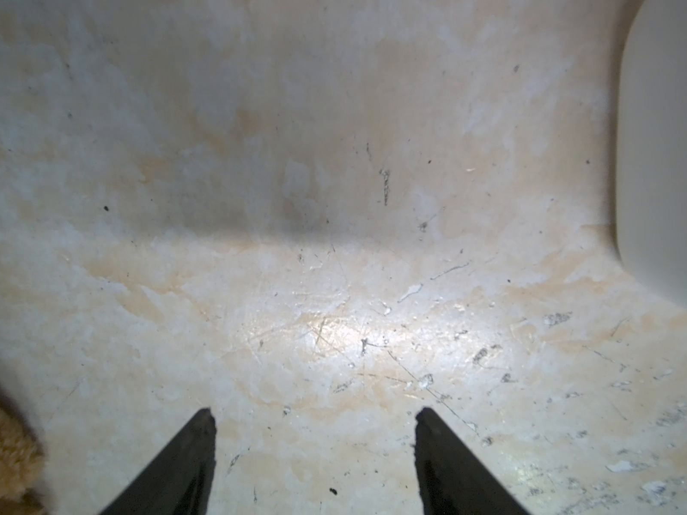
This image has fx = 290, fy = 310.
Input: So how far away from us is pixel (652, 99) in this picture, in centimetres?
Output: 12 centimetres
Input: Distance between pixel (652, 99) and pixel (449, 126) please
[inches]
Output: 3 inches
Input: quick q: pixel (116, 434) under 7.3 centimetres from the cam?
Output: No
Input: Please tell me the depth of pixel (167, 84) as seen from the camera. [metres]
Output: 0.13 metres
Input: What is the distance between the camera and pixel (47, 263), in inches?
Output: 6 inches
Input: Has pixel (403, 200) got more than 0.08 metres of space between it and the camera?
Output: Yes
